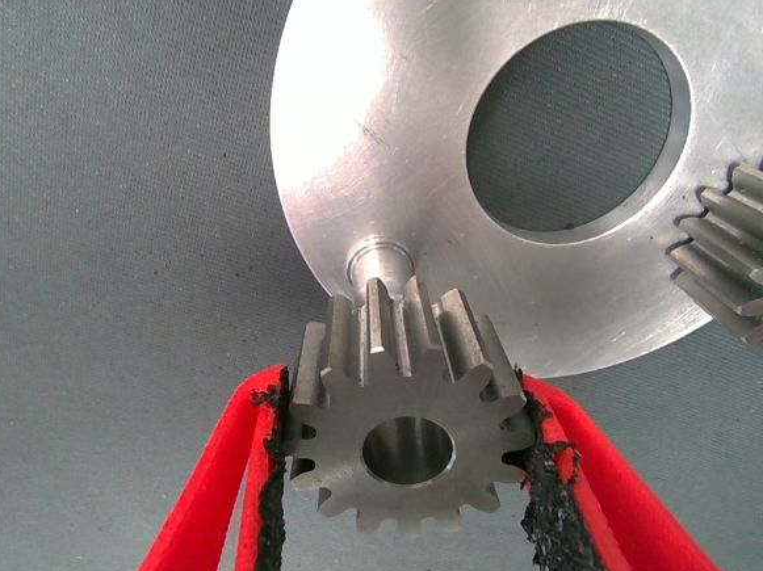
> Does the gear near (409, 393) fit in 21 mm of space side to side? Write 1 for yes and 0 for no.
0
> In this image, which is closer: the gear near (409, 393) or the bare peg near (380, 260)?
The gear.
